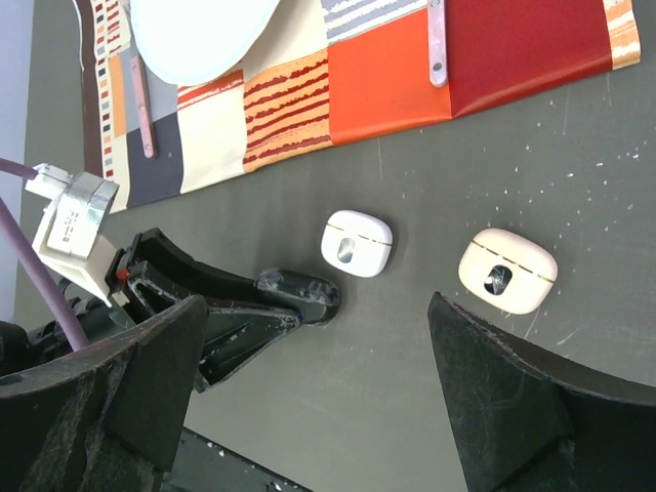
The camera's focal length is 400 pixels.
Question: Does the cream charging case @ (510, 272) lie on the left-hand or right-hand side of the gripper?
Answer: right

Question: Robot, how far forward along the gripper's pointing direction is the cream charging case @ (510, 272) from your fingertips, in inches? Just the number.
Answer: 2.4

